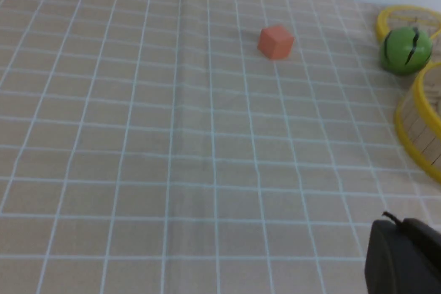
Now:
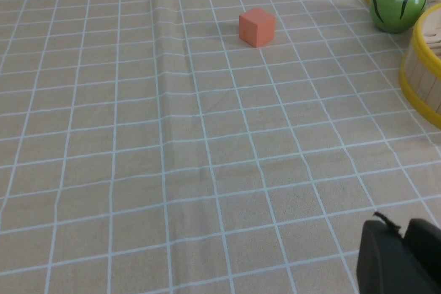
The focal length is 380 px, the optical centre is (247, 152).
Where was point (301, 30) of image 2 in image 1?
[315, 53]
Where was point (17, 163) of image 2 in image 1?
[35, 118]
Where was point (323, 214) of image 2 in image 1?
[306, 221]
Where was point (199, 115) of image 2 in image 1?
[210, 110]
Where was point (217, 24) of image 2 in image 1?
[239, 31]
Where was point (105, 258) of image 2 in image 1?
[108, 220]
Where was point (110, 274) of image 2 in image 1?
[110, 236]
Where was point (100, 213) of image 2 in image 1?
[108, 179]
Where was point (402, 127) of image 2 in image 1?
[388, 160]
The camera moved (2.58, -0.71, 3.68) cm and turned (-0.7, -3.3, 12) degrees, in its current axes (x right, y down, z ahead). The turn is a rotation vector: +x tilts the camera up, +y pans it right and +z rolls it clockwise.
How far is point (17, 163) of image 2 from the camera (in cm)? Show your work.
In image 1: (35, 118)
Lens distortion: small
Corrected for the turn = (35, 118) rotated by (0.7, 3.3, -12) degrees = (60, 156)
Parallax in x = 60 - 17 = 43 px
Pixels from centre = 60 - 247 = -187 px
Depth = (focal length * move right - pixels from centre * move ahead) / parallax = (380 * 2.58 - (-187) * 3.68) / 43 = (980.4 - (-688.16)) / 43 = 1668.56 / 43 = 38.8 cm
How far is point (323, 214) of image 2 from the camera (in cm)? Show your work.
In image 1: (306, 221)
Lens distortion: small
Corrected for the turn = (306, 221) rotated by (0.7, 3.3, -12) degrees = (341, 201)
Parallax in x = 341 - 323 = 18 px
Pixels from centre = 341 - 247 = 94 px
Depth = (focal length * move right - pixels from centre * move ahead) / parallax = (380 * 2.58 - 94 * 3.68) / 18 = (980.4 - 345.92) / 18 = 634.48 / 18 = 35.2 cm
